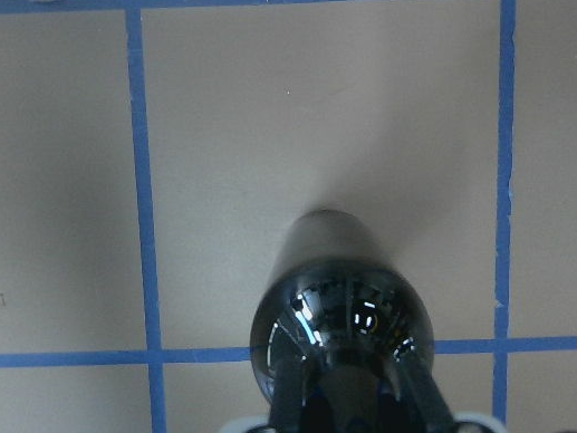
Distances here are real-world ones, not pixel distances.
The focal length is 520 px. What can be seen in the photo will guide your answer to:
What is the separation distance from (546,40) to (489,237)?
0.438 feet

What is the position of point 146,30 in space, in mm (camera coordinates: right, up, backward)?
(-92, 120, -335)

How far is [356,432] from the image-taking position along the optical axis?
12.3 centimetres

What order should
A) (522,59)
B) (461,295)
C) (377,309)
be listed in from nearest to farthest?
(377,309)
(522,59)
(461,295)

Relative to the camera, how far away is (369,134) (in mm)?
337

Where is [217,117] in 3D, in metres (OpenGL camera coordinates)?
(-0.047, 0.065, -0.341)

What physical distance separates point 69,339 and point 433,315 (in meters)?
0.25

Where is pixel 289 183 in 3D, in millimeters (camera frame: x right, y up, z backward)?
(1, 22, -345)

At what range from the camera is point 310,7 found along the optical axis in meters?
0.33

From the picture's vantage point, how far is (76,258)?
0.36 meters

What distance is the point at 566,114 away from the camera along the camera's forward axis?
328 millimetres

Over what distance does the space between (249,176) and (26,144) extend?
0.492ft

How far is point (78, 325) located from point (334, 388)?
277mm

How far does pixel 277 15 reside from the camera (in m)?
0.33

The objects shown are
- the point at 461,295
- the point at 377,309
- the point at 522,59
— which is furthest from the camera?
the point at 461,295

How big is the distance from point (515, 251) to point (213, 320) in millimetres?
212

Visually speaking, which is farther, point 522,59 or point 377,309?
point 522,59

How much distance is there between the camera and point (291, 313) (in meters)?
0.19

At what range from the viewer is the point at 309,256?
0.22 m

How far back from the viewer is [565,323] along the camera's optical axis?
35.0cm

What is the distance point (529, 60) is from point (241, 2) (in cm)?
19.0

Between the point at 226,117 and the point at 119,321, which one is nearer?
the point at 226,117
